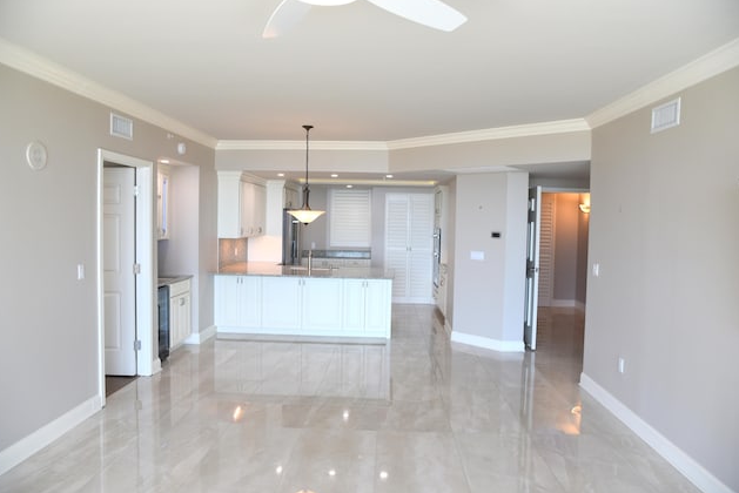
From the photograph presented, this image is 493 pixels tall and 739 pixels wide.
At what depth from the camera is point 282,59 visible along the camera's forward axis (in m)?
3.02

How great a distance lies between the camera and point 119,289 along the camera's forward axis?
4.50m

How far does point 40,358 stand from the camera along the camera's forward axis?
314 cm

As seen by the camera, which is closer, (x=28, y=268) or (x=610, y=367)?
(x=28, y=268)

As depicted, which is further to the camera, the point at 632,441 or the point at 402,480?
the point at 632,441

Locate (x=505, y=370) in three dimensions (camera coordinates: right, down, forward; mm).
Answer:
(1453, 1322, 5020)

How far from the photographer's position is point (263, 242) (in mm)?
7673

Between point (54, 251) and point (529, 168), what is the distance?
456cm

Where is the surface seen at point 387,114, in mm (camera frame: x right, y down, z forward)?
(167, -1258, 4479)

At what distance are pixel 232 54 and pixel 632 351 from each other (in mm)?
3616

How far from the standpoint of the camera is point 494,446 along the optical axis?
3259 mm

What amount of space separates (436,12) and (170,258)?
4.91 m

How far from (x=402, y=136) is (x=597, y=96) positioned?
93.2 inches

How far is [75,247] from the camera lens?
3482mm

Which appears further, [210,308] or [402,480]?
[210,308]

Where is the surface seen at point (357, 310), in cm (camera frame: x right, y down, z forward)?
(-16, 84, 619)

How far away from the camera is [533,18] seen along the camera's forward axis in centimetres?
238

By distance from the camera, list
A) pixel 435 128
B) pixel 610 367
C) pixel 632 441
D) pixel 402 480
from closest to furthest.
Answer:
pixel 402 480, pixel 632 441, pixel 610 367, pixel 435 128

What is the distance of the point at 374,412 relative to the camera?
12.4ft

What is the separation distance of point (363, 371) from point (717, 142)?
3523 mm

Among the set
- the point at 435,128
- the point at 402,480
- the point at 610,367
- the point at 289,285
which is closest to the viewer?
the point at 402,480

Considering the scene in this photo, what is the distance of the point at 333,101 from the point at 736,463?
365 cm

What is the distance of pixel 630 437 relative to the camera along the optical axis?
11.4ft
